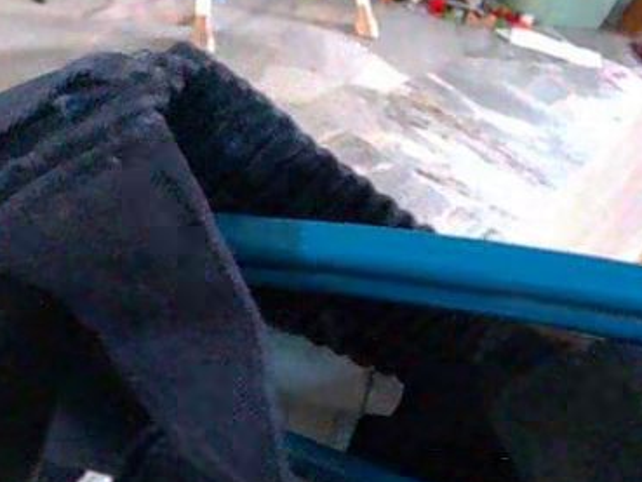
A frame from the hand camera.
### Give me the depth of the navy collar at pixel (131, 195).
74 mm

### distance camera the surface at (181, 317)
81 mm

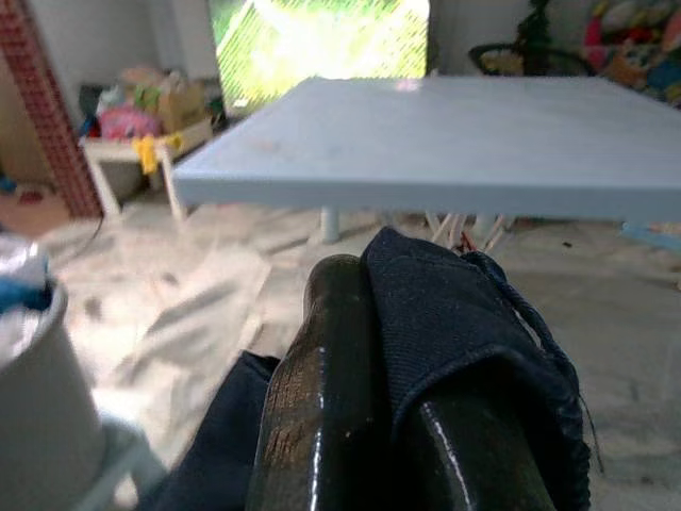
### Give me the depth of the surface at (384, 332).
67 mm

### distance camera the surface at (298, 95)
978 mm

